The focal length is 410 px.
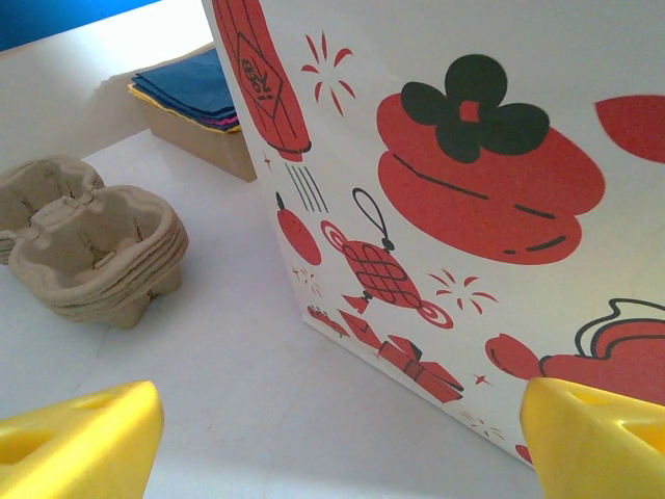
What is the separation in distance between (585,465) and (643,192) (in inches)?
2.35

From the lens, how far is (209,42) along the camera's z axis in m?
0.586

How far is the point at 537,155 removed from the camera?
8.8 centimetres

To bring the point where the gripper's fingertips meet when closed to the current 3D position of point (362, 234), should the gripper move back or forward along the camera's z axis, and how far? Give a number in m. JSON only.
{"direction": "forward", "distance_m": 0.070}

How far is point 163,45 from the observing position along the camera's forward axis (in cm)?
54.7

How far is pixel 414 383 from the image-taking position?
9.49 inches

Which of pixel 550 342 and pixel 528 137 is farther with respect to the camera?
pixel 550 342

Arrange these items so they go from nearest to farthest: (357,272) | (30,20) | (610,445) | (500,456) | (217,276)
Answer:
(610,445), (357,272), (500,456), (217,276), (30,20)

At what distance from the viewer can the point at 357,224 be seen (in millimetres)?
162

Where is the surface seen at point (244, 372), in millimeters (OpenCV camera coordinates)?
(-60, 84, 277)

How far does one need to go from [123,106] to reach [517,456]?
0.592 meters

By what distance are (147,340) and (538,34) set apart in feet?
1.013

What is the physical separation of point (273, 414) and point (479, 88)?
22.6 centimetres

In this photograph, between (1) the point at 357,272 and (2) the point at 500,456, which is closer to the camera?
(1) the point at 357,272

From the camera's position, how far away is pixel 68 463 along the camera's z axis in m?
0.064

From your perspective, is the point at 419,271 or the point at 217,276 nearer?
the point at 419,271

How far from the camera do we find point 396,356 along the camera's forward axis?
231 millimetres

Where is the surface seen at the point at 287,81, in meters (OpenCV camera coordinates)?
(-0.015, -0.055, 0.135)

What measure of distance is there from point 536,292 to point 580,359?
0.030 m

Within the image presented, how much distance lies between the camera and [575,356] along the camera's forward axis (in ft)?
0.437

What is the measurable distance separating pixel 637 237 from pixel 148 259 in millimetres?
272

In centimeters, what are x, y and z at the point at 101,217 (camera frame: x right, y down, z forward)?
(-18.8, -2.5, 32.9)

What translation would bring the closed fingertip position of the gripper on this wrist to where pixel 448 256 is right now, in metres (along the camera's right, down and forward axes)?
(0.038, -0.032, 0.047)

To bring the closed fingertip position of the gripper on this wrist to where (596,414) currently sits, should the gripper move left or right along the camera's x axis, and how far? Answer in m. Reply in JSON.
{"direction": "right", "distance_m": 0.045}

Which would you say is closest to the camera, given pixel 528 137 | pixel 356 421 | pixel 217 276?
pixel 528 137

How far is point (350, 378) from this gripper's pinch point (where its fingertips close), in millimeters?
178

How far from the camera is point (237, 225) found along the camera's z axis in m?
0.386
